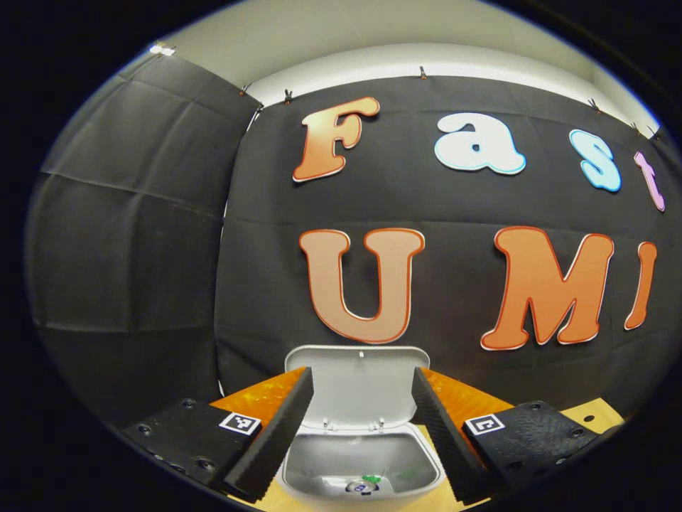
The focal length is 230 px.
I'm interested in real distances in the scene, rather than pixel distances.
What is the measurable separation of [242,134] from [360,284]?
2.902 feet

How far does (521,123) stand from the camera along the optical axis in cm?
42.0

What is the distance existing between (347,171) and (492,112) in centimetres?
54.8

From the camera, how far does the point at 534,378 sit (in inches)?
13.69

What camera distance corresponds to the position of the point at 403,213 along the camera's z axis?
1.764 feet

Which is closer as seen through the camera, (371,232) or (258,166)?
(371,232)

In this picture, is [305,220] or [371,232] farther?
[305,220]

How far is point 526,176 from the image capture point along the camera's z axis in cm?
40.9

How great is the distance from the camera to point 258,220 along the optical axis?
27.33 inches

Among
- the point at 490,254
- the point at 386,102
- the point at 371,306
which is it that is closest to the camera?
the point at 490,254

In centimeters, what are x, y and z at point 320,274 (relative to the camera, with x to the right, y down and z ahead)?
(-5.8, 5.8, 61.6)

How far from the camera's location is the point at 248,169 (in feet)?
2.467

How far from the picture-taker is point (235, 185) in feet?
2.441

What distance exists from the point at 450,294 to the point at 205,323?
731 mm

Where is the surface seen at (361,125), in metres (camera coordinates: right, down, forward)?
(0.060, -0.503, 0.654)

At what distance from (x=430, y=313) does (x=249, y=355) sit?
57.4 centimetres

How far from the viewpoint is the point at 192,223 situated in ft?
2.009
